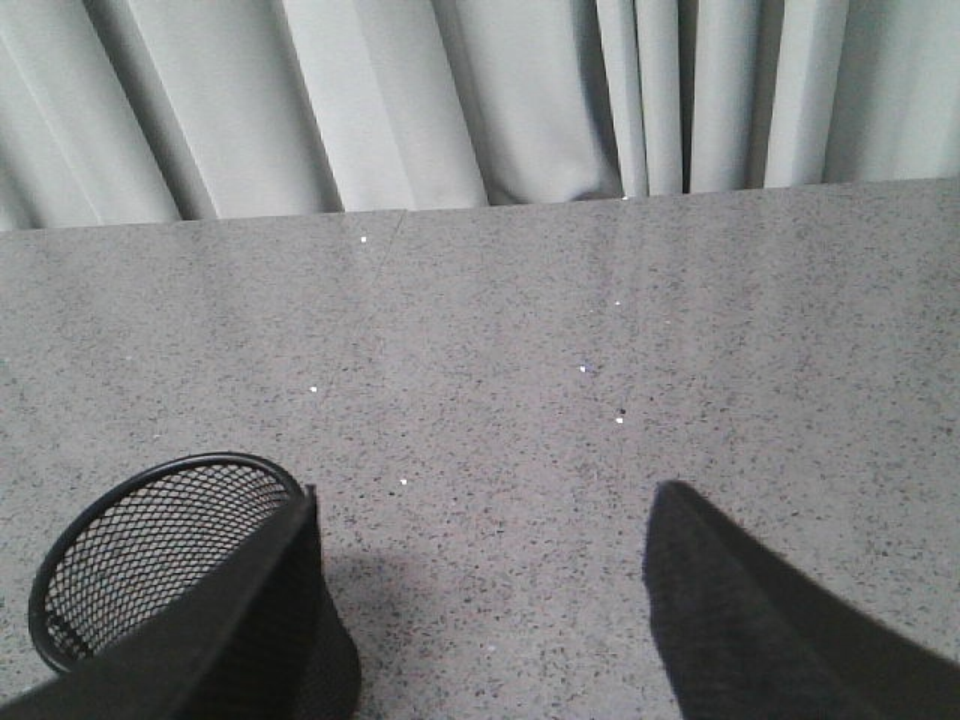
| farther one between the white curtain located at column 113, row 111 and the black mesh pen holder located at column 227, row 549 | the white curtain |
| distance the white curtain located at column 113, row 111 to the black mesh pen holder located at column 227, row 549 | 47.2cm |
